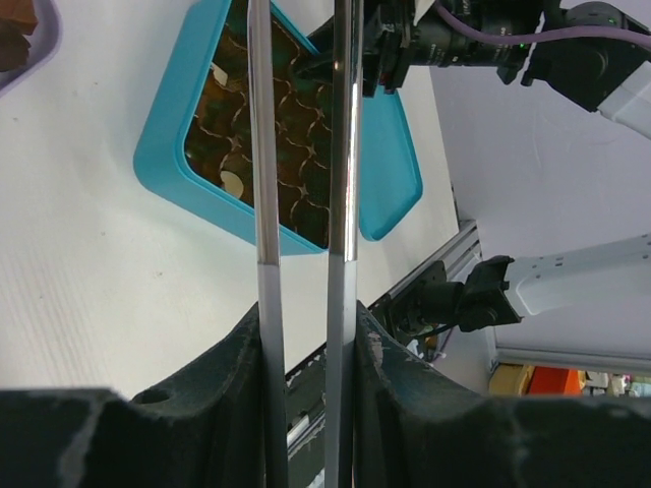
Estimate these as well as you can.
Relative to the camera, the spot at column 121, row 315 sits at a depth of 12.2 in.
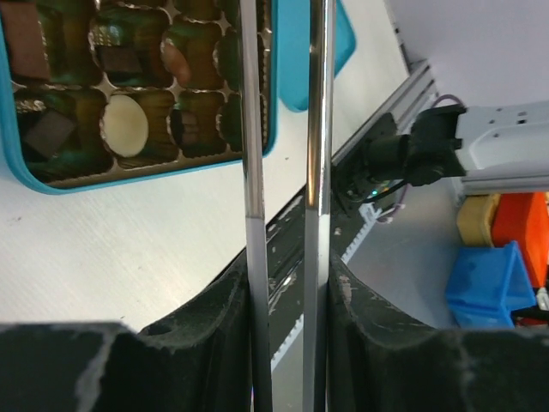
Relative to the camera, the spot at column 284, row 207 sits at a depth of 17.2 in.
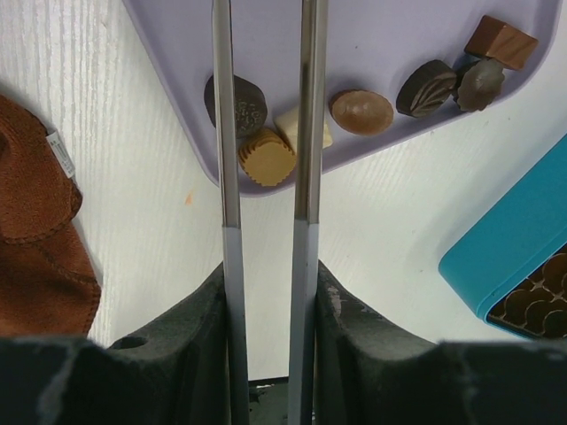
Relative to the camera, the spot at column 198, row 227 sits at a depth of 9.8 in.
